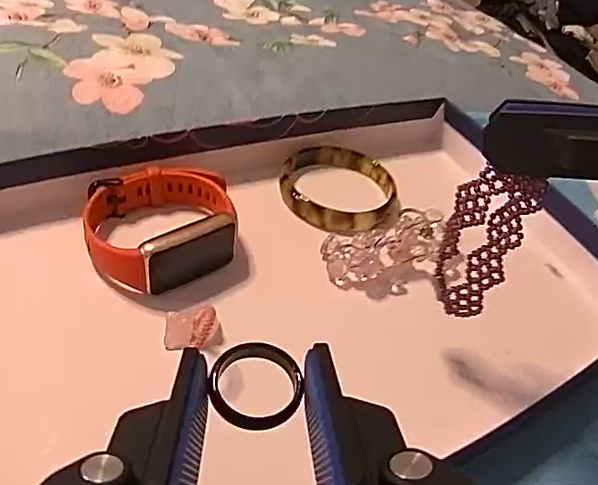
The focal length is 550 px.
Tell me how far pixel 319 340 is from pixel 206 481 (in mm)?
74

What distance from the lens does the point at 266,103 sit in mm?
481

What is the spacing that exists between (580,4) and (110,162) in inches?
66.95

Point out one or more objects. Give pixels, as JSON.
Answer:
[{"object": "orange smartwatch", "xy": [156, 236]}, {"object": "floral bed", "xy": [67, 4]}, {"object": "black ring", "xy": [255, 383]}, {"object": "tortoiseshell bangle", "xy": [337, 188]}, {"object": "purple beaded bracelet", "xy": [483, 236]}, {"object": "clear bead bracelet", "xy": [377, 260]}]

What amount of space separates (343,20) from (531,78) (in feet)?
0.962

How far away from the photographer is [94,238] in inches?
8.13

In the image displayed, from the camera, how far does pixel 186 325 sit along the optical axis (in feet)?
0.675

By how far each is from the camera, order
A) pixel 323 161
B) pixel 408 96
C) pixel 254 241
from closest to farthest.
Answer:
1. pixel 254 241
2. pixel 323 161
3. pixel 408 96

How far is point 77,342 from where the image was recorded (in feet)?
0.629

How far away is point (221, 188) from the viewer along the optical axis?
24.2 centimetres

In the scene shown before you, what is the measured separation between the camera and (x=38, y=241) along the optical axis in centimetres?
22.5

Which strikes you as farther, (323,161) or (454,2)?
(454,2)

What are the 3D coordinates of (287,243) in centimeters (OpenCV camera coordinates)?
(-0.5, 0.1, 25.1)

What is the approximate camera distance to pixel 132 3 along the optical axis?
0.692 m

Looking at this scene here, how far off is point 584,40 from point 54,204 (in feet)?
5.347

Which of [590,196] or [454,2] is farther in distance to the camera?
[454,2]

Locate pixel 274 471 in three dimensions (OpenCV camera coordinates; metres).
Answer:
(-0.007, 0.075, 0.170)

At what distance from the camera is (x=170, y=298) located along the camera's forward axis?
8.49 inches
